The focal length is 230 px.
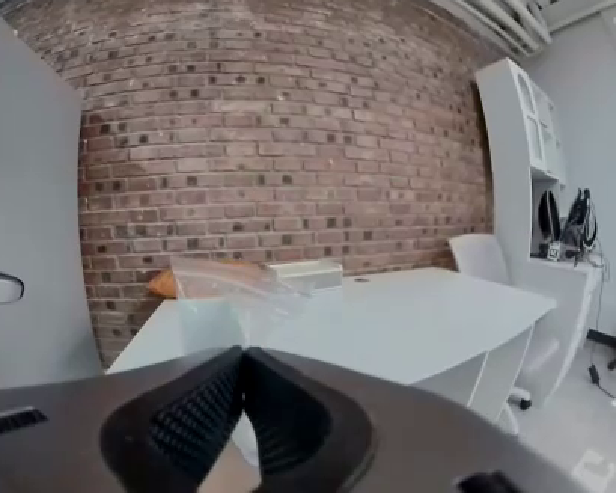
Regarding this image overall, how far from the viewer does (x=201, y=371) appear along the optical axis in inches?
3.03

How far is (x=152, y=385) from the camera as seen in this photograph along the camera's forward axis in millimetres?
58

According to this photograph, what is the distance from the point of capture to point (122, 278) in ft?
2.208

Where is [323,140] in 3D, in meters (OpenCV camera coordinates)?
(0.075, -0.431, 0.903)

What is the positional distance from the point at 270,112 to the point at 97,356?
1.207m

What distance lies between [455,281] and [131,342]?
1.146m

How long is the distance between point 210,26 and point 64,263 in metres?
1.095

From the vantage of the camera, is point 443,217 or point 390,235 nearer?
point 390,235

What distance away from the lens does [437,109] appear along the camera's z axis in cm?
114.0

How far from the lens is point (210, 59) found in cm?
68.9

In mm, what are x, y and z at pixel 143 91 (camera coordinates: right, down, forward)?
(-593, -604, 610)

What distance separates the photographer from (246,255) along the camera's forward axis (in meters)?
0.842

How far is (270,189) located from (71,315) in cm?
84.8

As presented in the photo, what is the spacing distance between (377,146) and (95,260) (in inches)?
50.48

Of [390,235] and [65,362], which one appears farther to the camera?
[390,235]

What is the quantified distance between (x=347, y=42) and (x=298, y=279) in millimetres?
1119

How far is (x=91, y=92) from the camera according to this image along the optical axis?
52.1 centimetres

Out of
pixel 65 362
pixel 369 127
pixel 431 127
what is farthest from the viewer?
pixel 431 127

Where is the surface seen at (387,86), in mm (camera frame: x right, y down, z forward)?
(431, -770, 1002)

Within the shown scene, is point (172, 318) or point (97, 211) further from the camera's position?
point (97, 211)

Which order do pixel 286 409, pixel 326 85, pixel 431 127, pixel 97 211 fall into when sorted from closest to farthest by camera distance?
pixel 286 409 → pixel 97 211 → pixel 326 85 → pixel 431 127

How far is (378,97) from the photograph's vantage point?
0.986 m

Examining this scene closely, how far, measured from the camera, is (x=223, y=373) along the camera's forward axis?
8.6cm
